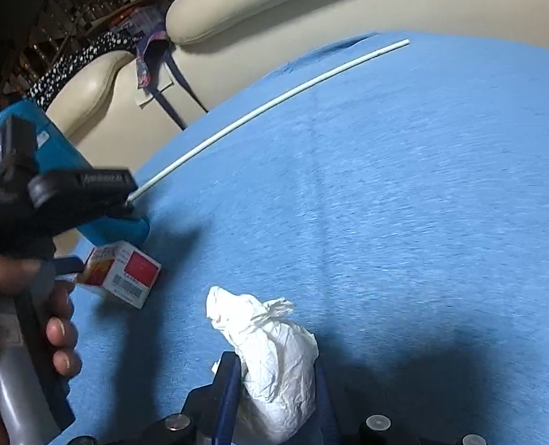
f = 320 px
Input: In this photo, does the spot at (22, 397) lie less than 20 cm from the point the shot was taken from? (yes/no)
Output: Yes
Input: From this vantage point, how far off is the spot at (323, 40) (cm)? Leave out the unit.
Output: 52.2
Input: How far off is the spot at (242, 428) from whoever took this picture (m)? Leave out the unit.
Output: 0.094
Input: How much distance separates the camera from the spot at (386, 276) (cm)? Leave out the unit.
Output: 17.8
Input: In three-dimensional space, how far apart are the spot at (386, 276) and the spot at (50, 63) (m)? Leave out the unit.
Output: 3.617
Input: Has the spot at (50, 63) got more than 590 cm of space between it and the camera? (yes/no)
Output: No
